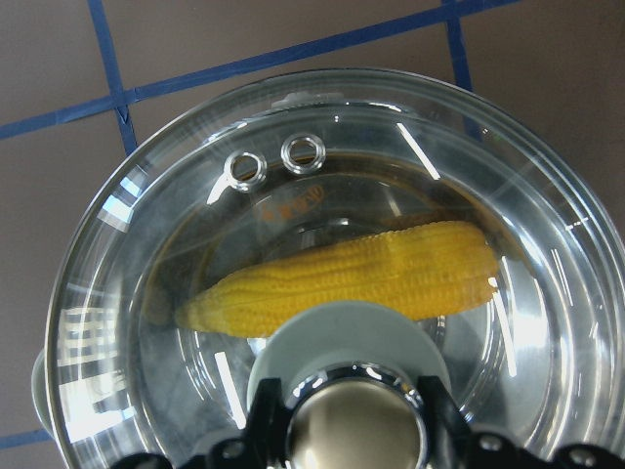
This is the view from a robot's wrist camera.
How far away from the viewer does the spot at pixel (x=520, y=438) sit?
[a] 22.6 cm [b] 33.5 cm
a
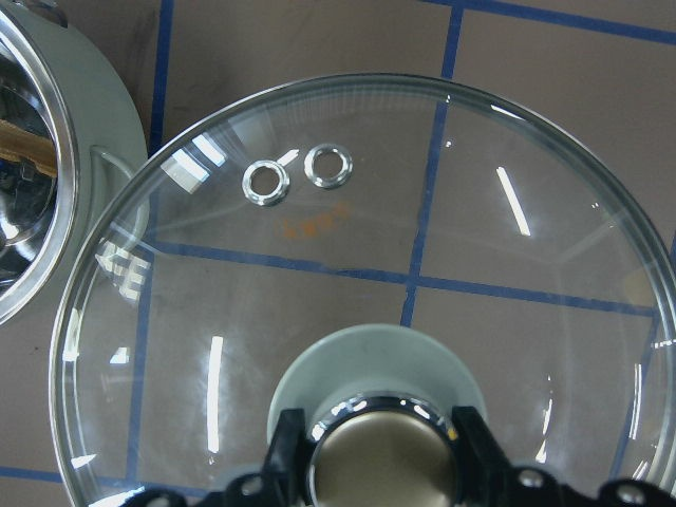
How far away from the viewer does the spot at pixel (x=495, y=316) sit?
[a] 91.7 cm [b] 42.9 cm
b
